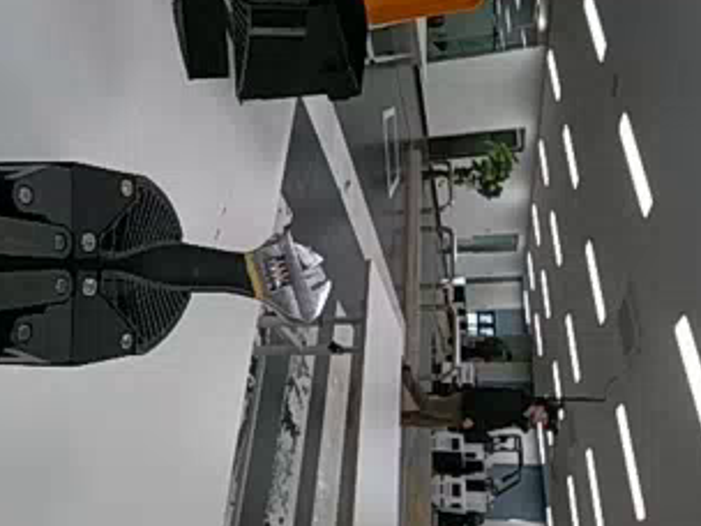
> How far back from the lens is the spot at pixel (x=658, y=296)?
4.8 m.
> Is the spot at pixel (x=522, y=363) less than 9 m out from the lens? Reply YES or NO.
NO.
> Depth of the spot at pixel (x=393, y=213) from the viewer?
6.8 m.
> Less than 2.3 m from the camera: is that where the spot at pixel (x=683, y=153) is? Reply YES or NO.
NO.
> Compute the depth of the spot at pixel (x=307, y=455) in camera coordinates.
3.0 m.
